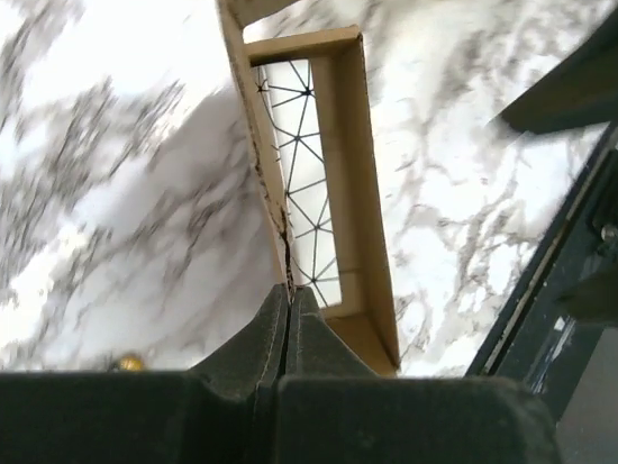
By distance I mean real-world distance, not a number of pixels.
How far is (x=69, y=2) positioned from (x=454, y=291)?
40.2 centimetres

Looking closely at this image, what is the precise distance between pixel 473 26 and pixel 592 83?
0.388 m

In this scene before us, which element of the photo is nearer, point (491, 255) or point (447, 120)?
point (447, 120)

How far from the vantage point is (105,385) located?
0.033m

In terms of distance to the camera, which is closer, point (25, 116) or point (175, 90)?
point (25, 116)

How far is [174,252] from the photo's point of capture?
1.073 feet

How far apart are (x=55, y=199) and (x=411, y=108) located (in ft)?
1.009

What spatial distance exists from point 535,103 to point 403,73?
12.40 inches

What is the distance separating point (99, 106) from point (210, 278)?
0.145 meters

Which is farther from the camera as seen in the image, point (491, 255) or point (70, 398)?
point (491, 255)

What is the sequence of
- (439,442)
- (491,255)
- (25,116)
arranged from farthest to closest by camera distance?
(491,255)
(25,116)
(439,442)

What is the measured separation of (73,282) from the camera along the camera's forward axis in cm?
30.0

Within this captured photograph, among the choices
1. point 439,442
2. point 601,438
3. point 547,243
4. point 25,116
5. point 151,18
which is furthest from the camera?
point 601,438

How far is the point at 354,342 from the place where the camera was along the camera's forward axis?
307 millimetres

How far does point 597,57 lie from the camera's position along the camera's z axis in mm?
116

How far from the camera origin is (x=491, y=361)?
0.471 meters

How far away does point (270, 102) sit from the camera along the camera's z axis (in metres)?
0.256

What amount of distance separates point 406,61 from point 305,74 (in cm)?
18.7

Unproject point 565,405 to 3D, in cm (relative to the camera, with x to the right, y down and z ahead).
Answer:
(30.6, 20.6, 51.3)

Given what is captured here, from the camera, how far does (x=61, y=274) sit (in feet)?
0.972

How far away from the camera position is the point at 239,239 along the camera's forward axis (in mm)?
348

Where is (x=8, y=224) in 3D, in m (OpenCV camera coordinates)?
(-0.195, -0.005, 0.284)

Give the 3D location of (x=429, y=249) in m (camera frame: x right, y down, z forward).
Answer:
(0.117, 0.018, 0.426)
